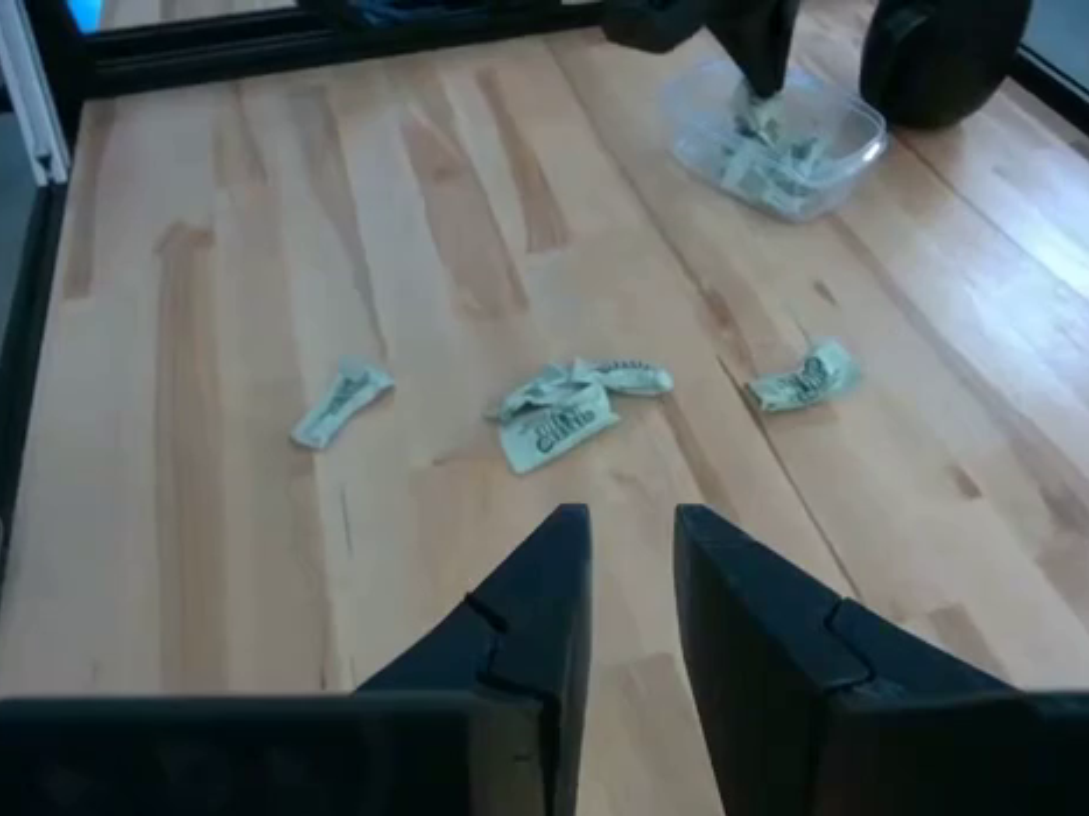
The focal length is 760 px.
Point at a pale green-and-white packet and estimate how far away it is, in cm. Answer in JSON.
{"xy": [360, 383], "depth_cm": 40.5}
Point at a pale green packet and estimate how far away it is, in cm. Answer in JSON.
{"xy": [784, 392], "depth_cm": 39.9}
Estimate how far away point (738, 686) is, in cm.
8.1
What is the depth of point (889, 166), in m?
0.54
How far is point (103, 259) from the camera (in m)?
0.47
